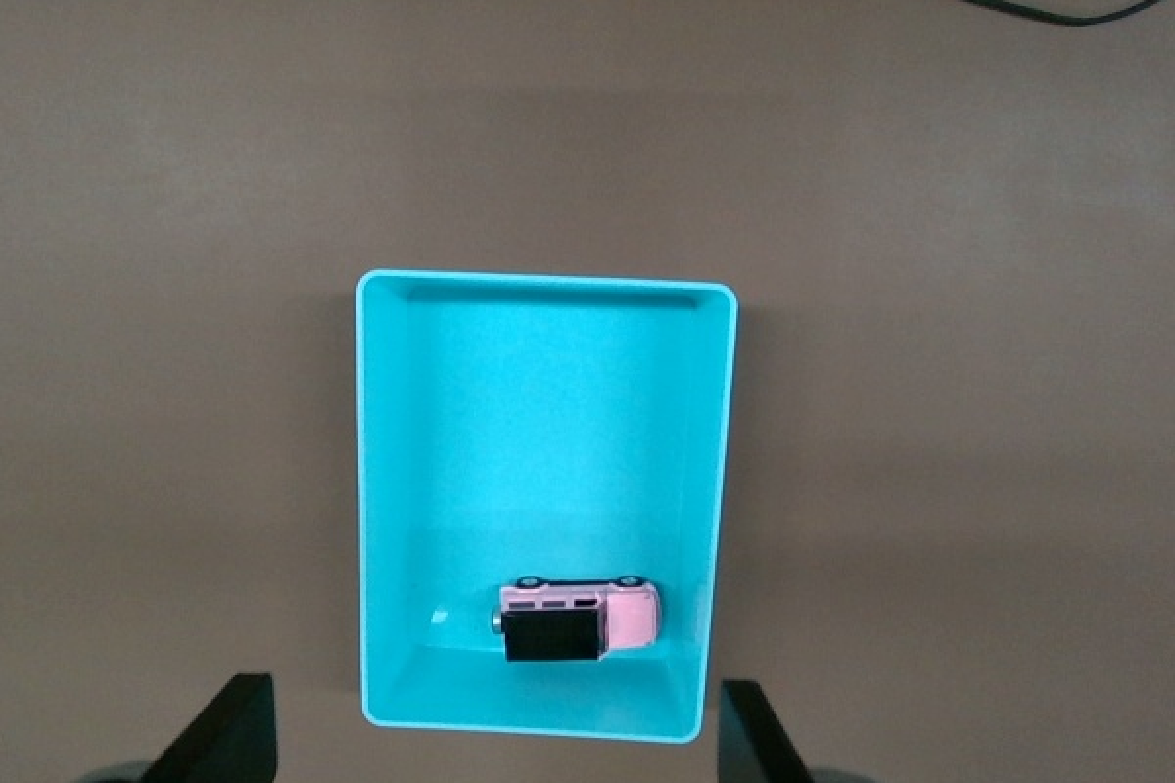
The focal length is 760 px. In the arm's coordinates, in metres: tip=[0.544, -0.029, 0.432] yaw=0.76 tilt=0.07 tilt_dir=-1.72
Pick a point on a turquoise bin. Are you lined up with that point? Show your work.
Turquoise bin: pixel (541, 415)
Going straight down, the gripper lands at: (563, 411)
Gap right in the picture ≈ -0.017 m
Gap up in the picture ≈ -0.003 m
Picture right, in the arm's axes = (cos(yaw), sin(yaw)) = (cos(0.76), sin(0.76)) = (0.725, 0.689)
Picture up, in the arm's axes = (-sin(yaw), cos(yaw)) = (-0.689, 0.725)
Move = gap right · picture right + gap up · picture up = -0.017 · (0.725, 0.689) + (-0.003) · (-0.689, 0.725) = (-0.010, -0.014) m
Target = tip + move = (0.544, -0.029) + (-0.010, -0.014) = (0.534, -0.043) m
Distance to move = √((-0.010)² + (-0.014)²) = 0.017 m
Lined up (within 0.02 m)? 0.017 < 0.02, so yes
